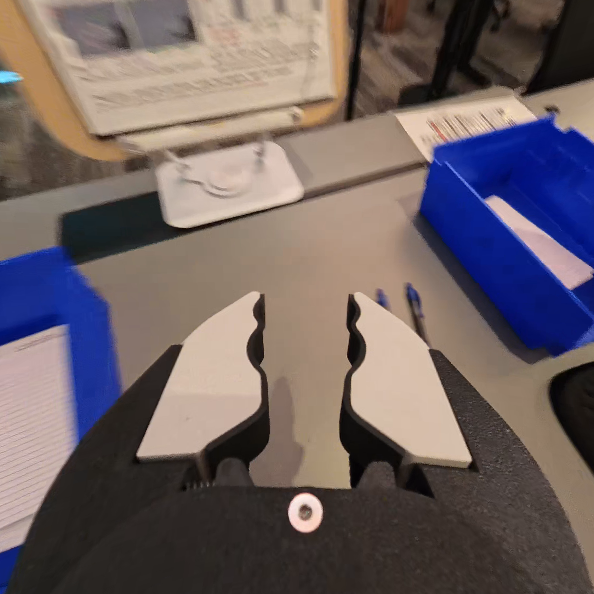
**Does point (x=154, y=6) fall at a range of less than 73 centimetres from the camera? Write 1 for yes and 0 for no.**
1

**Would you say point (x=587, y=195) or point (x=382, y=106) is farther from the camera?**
Point (x=382, y=106).

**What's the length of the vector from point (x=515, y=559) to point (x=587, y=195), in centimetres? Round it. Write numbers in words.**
Fifty-five centimetres.

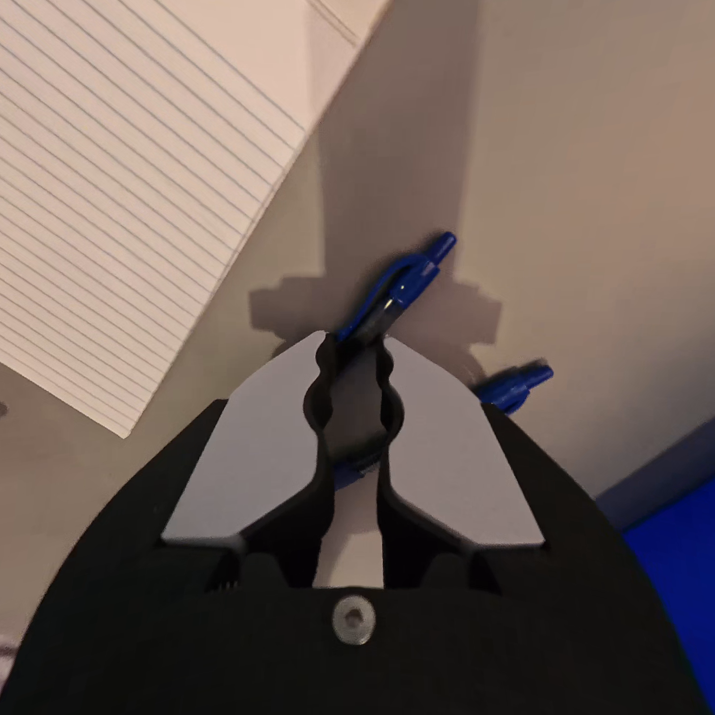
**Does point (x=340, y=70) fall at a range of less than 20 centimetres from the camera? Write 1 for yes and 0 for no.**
1

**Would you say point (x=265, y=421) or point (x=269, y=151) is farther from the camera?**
Point (x=269, y=151).

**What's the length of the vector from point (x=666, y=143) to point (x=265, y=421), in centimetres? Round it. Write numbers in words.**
Fifteen centimetres.

